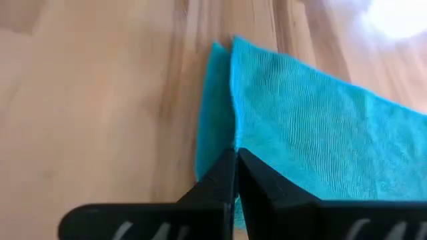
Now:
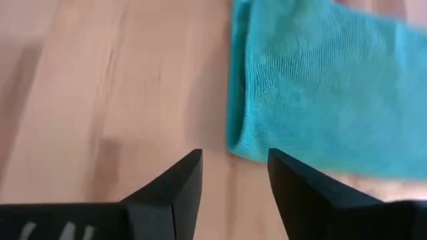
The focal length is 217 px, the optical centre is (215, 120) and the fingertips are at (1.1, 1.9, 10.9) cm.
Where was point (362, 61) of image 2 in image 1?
[334, 124]
